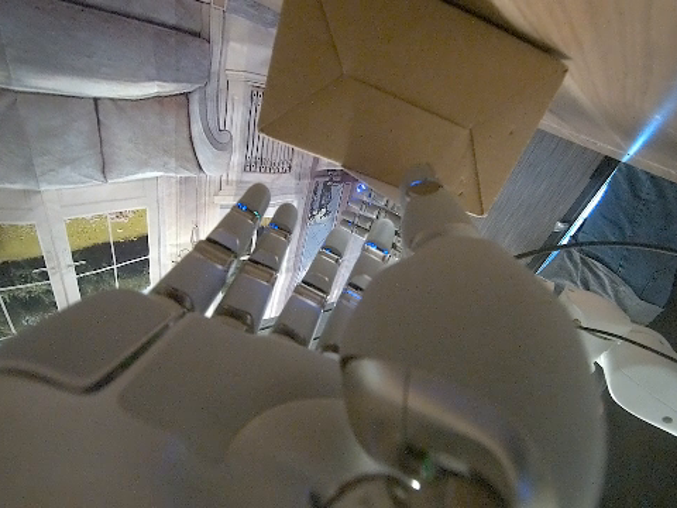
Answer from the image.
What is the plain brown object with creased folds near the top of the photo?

A cardboard box

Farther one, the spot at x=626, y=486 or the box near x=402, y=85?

spot at x=626, y=486

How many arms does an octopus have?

An octopus has eight arms.

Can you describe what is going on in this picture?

A pale robotic hand with blue lights near its fingertips reaches forward, and another robotic hand is partly visible past its fingers. A plain brown cardboard box is near the top of the view. On the left there is a printed-looking backdrop of a house front with windows, and on the right there are dark cables and some blue fabric.

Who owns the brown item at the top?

The photo can't tell us that.

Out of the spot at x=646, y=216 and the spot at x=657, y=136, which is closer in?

spot at x=657, y=136

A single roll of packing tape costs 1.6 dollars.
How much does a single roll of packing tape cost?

A single roll of packing tape costs 1.6 dollars.

